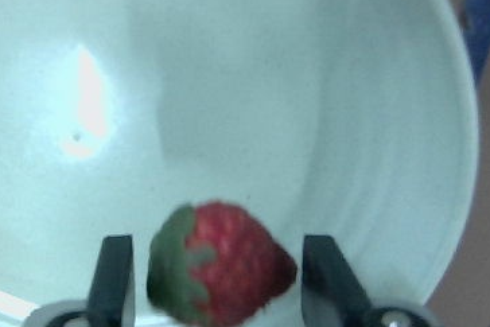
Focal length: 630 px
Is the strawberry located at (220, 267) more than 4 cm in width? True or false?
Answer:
False.
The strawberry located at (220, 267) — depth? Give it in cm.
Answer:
13.5
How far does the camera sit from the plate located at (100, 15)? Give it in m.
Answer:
0.171
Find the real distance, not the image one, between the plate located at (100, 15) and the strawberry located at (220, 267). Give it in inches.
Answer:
3.0
